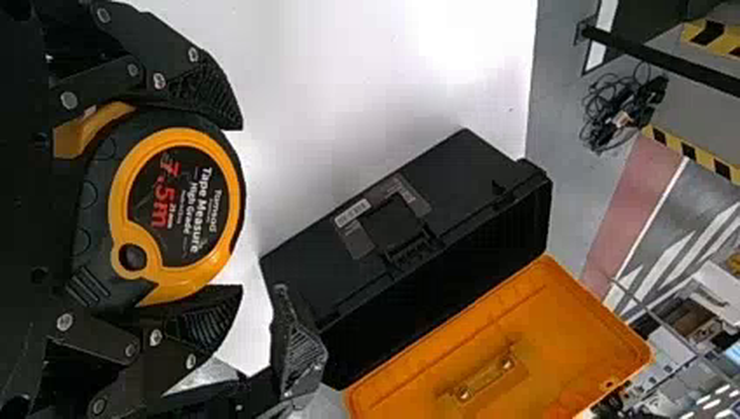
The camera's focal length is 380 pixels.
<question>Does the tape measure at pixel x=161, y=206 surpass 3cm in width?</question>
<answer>Yes.</answer>
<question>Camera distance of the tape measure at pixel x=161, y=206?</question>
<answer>13.1cm.</answer>
